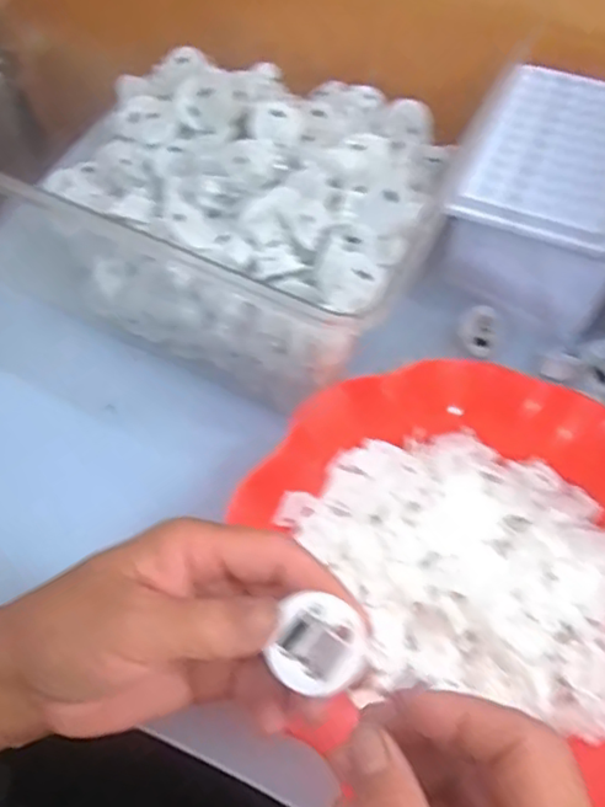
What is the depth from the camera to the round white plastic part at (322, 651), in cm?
24.5
